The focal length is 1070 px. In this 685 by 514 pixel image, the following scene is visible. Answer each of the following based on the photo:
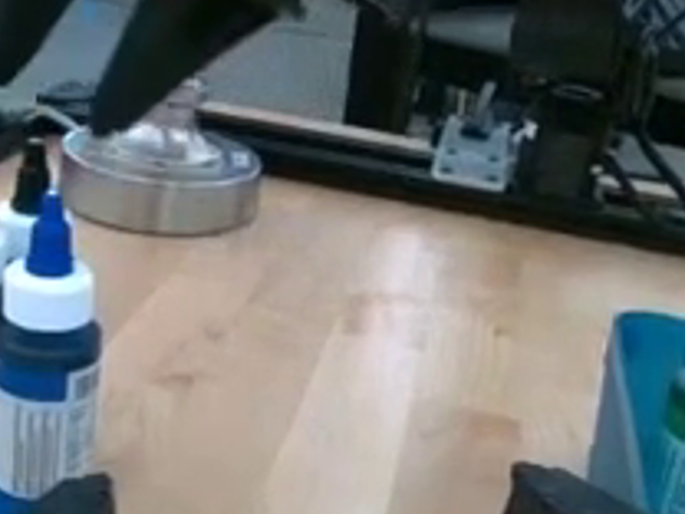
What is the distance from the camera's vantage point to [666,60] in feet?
3.113

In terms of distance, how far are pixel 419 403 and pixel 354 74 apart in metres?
0.751

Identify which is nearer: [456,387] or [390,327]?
[456,387]

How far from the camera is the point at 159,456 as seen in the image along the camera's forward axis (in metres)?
0.402

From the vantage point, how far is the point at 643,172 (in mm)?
780

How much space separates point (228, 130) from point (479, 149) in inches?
7.14

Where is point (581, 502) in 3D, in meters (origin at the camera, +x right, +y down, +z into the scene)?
(0.021, 0.022, 0.096)

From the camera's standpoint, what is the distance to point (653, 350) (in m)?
0.425

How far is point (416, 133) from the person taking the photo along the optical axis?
1.117m

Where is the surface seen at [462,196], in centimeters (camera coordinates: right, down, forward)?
(7.7, -4.0, 73.3)

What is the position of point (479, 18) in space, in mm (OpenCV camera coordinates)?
(130, -235, 1095)

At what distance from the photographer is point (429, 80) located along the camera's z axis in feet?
3.646

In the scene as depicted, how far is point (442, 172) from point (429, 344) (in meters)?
0.232

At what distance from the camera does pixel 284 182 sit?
732mm

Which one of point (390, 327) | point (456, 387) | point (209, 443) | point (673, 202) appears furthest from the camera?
point (673, 202)

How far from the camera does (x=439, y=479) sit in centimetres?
42.1

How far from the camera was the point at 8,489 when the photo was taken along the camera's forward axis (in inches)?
12.98

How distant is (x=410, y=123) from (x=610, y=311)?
0.548m

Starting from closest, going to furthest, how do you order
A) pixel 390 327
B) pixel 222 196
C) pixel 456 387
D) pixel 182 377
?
1. pixel 182 377
2. pixel 456 387
3. pixel 390 327
4. pixel 222 196

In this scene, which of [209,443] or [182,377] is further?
[182,377]

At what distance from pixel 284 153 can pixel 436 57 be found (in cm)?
38.8

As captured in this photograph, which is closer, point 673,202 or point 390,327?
point 390,327

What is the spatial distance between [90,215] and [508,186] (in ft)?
0.943
